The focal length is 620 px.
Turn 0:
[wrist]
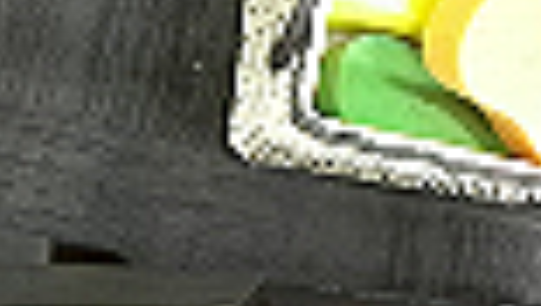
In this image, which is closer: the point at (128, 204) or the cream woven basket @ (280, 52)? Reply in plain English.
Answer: It's the cream woven basket @ (280, 52).
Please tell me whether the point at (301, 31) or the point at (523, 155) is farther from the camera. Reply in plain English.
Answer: The point at (523, 155).
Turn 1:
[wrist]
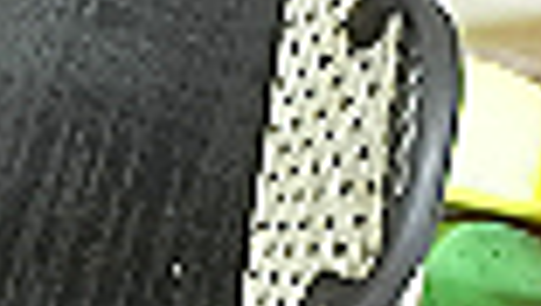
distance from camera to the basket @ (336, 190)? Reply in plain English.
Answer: Estimated at 290 mm.
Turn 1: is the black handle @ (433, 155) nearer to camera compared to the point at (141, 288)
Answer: yes
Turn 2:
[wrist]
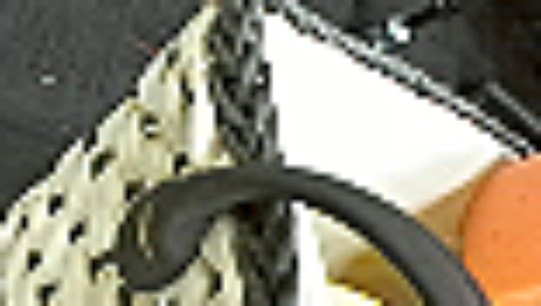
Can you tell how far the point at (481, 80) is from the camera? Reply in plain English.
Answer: I'd say 1310 mm.
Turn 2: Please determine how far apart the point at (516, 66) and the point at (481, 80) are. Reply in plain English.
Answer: roughly 303 mm
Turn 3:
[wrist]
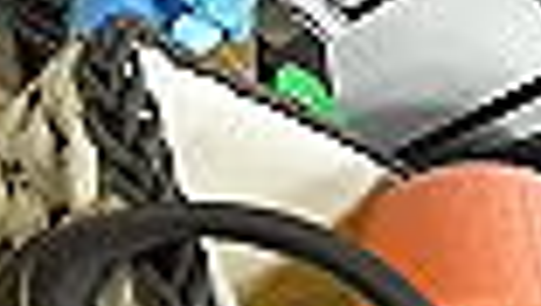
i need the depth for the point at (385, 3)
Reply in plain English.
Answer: Maybe 1075 mm.
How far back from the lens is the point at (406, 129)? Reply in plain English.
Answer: I'd estimate 1480 mm.
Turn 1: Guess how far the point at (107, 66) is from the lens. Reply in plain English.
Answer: It's 377 mm away.
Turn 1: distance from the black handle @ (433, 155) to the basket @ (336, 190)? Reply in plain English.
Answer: My estimate is 100 mm.
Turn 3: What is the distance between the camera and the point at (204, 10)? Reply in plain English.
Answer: 685 mm.
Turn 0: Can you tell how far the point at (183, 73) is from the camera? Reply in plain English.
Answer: Roughly 629 mm from the viewpoint.
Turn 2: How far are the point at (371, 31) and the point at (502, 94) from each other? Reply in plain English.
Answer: Just about 355 mm.
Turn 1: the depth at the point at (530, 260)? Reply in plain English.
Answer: The depth is 359 mm.
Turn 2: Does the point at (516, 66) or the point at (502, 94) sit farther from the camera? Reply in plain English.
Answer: The point at (516, 66), by depth.
